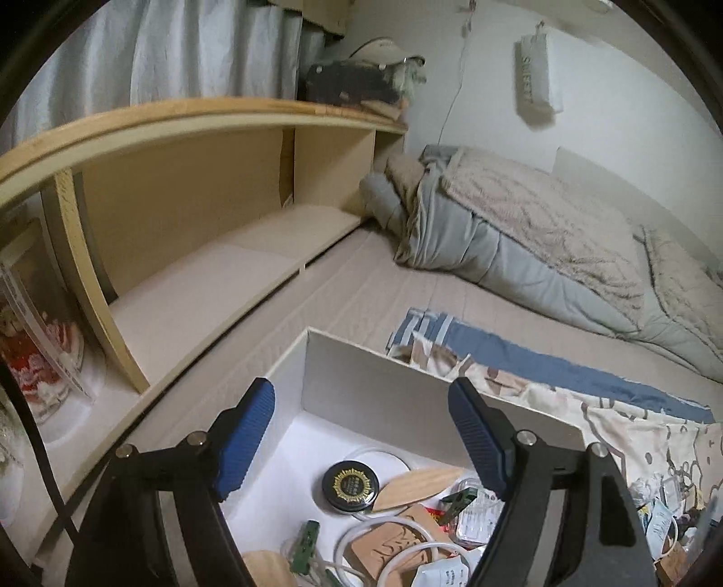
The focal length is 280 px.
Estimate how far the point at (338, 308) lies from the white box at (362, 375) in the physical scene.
around 0.240 metres

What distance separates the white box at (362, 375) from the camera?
around 0.217 metres

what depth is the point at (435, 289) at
around 0.547 metres

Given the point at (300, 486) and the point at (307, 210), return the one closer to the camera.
the point at (300, 486)

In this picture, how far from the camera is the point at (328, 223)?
around 0.677 metres

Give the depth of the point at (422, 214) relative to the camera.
around 0.547 metres

